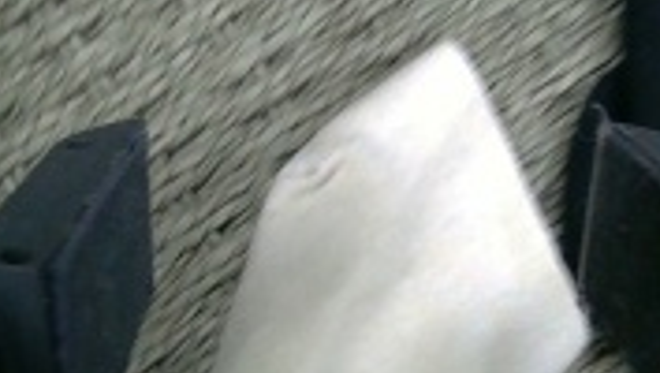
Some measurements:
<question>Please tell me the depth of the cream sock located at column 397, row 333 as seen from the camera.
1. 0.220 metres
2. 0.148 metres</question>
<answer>2</answer>
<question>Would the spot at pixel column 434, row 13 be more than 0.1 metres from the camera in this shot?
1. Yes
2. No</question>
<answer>1</answer>
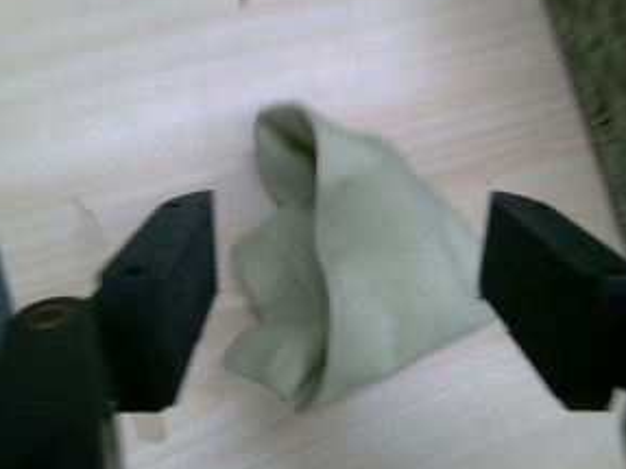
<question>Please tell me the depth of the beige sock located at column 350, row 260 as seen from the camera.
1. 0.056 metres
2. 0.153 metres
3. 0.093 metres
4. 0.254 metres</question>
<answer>2</answer>
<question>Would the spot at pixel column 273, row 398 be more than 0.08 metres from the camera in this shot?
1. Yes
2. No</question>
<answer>1</answer>
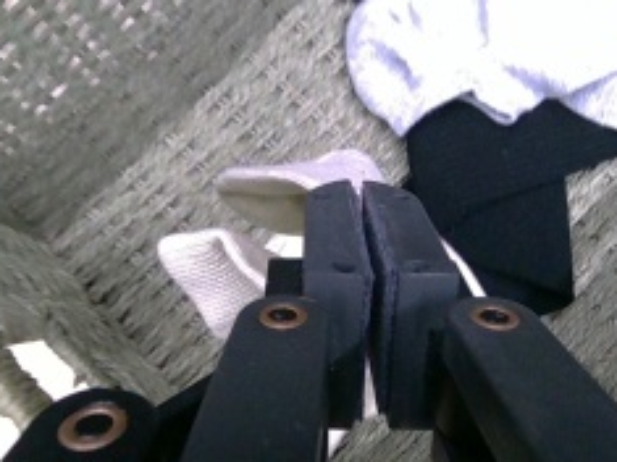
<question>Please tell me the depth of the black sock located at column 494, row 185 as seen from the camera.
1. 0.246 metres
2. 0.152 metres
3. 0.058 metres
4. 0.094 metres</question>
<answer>1</answer>
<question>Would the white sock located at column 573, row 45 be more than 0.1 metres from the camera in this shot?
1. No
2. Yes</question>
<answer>2</answer>
